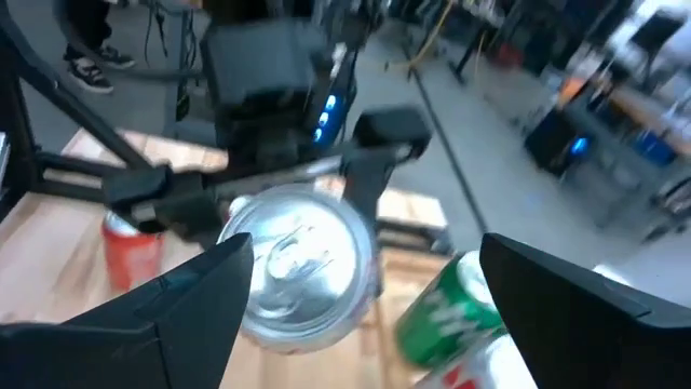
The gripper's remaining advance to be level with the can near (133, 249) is 256 millimetres.
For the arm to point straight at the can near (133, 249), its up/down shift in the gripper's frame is 148 millimetres down.
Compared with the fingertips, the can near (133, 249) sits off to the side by 253 millimetres to the left.
